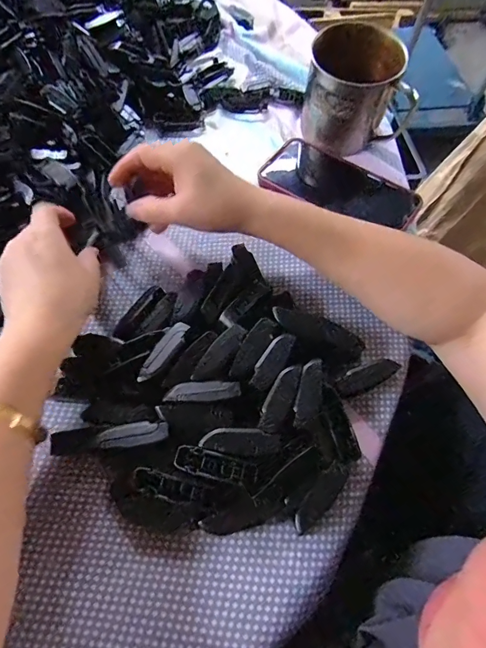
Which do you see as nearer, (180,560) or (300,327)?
(180,560)

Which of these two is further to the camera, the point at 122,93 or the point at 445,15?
the point at 445,15

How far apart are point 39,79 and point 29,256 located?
24.1 centimetres

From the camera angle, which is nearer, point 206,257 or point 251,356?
point 251,356

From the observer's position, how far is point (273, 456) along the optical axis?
265 millimetres

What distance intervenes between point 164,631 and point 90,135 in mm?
431

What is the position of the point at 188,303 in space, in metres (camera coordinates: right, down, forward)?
(-0.044, -0.016, 0.311)

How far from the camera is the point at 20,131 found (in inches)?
14.66

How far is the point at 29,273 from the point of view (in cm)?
27.4

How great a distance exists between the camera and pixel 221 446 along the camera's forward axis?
26.5 centimetres

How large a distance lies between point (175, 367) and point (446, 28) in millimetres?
2772

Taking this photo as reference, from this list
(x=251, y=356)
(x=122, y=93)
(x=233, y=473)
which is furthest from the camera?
(x=122, y=93)

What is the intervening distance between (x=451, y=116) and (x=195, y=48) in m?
1.57

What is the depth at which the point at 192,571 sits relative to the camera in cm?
25.9

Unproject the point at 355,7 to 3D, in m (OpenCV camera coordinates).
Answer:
(0.607, -1.714, 2.111)

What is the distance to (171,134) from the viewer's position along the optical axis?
17.77 inches

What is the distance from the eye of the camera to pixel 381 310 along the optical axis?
33.4 cm

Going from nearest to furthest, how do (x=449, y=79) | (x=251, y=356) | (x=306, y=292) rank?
1. (x=251, y=356)
2. (x=306, y=292)
3. (x=449, y=79)

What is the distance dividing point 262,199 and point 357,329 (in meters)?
0.14

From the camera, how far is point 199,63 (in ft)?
1.64

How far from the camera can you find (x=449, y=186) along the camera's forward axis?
3.085ft

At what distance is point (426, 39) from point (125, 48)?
1700 mm

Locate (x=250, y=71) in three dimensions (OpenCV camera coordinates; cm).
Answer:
(1.0, -32.6, 50.5)
